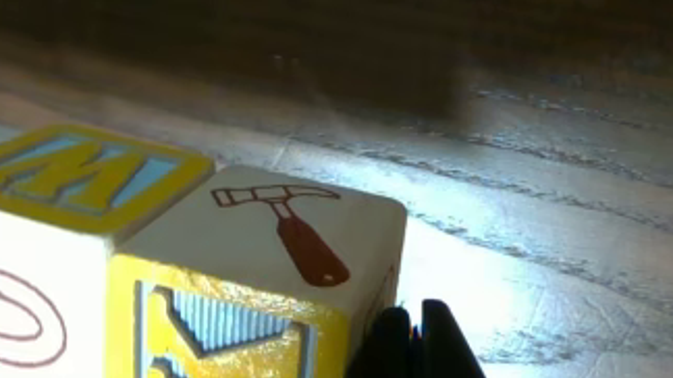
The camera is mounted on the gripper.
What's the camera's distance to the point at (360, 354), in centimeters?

8.0 centimeters

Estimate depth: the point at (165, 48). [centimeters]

15.0 centimeters

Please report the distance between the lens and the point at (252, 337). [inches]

3.3 inches

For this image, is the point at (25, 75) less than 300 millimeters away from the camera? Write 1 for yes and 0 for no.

1

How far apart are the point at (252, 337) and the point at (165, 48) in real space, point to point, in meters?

0.086 meters

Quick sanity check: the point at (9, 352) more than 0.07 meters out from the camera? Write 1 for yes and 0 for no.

1

